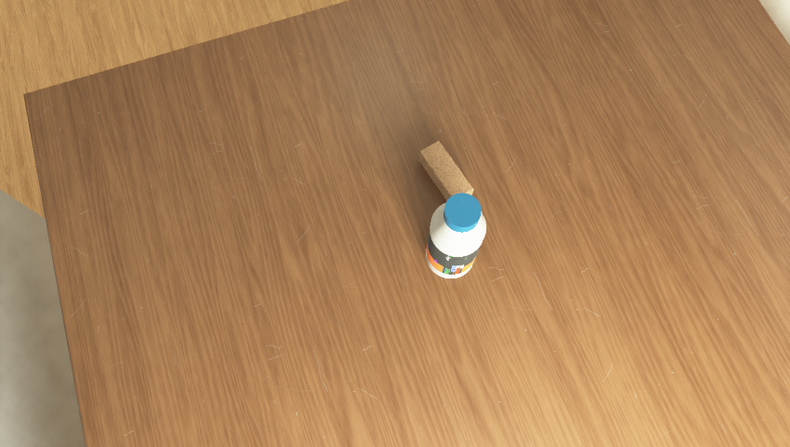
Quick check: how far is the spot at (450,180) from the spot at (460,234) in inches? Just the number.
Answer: 4.8
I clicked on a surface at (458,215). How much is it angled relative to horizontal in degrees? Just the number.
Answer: 0
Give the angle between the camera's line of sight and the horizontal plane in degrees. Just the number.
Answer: 70
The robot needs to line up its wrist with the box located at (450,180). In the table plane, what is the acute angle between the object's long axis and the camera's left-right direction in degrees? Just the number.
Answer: 59
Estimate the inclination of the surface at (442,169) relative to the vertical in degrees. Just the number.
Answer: 90
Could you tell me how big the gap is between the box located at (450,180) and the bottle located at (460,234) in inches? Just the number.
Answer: 1.0
